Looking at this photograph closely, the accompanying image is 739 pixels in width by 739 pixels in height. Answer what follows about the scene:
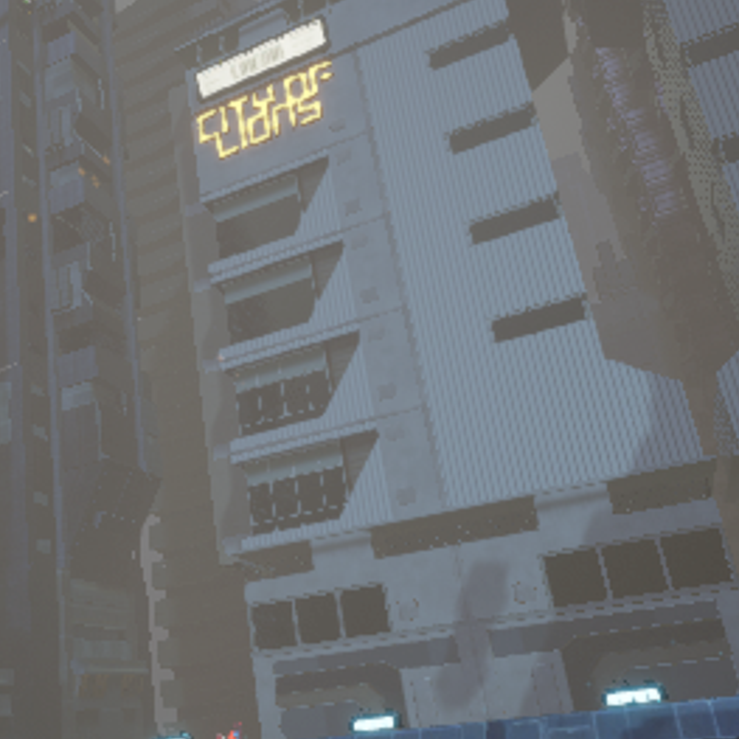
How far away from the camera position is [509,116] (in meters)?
54.4

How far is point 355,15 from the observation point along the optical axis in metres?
59.7

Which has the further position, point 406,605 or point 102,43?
point 102,43

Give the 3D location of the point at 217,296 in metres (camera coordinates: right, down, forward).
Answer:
(-10.60, -4.89, 60.17)

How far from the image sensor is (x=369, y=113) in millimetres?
57045

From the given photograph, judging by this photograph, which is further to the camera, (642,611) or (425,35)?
(425,35)

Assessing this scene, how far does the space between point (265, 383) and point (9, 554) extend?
18062 millimetres

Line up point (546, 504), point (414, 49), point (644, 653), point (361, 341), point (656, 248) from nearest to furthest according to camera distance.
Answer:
1. point (644, 653)
2. point (546, 504)
3. point (361, 341)
4. point (414, 49)
5. point (656, 248)

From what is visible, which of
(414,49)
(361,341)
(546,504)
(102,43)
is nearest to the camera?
(546,504)

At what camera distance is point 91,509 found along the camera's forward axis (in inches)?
1937

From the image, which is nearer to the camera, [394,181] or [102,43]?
[394,181]

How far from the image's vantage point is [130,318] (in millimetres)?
57111

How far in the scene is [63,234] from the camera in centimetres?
5589

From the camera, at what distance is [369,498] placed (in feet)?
163

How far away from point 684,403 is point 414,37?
27.5 m

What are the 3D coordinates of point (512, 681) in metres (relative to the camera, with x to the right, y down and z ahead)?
(6.45, 15.06, 44.68)

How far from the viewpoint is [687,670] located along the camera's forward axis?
141 ft

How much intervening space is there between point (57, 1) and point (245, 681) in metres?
50.5

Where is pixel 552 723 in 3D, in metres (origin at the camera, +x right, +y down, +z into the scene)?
(3.74, 7.69, 20.23)

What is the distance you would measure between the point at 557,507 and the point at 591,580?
12.3 feet

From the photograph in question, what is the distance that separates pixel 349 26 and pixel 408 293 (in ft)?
63.5

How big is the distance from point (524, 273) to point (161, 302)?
117 feet

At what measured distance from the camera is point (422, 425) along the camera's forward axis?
164 feet
